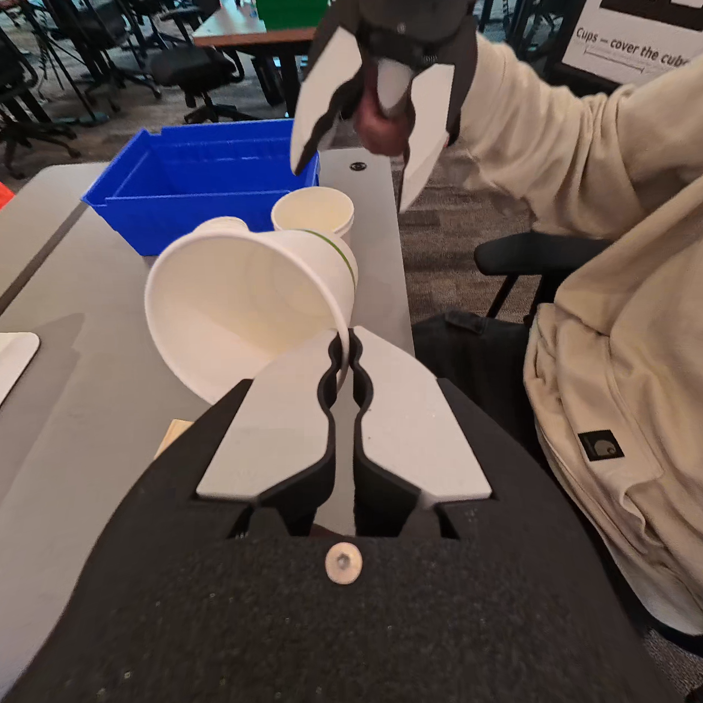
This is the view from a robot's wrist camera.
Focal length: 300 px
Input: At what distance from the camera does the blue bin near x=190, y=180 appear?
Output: 56.1 cm.
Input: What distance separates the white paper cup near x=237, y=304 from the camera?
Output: 15.1 cm.
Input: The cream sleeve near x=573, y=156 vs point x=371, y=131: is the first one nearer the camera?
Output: No.
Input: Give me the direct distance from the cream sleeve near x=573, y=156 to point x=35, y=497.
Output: 68.1 cm.
